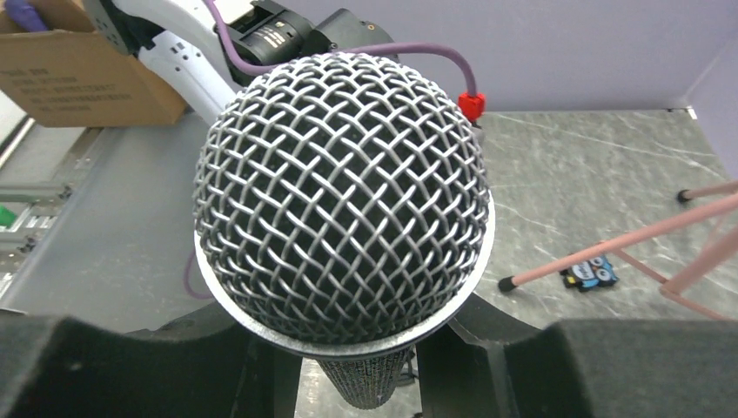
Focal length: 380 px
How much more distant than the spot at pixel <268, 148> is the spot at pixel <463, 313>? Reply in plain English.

The extra depth of the spot at pixel <463, 313> over the spot at pixel <268, 148> is 0.8 inches.

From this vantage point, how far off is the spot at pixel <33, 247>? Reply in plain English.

Along the camera's viewing axis, the spot at pixel <33, 247> is 26.7 inches out.

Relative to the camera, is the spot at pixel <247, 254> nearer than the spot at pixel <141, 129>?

yes

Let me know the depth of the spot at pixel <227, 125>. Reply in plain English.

The range from the camera to the spot at pixel <227, 125> is 2.6 inches.

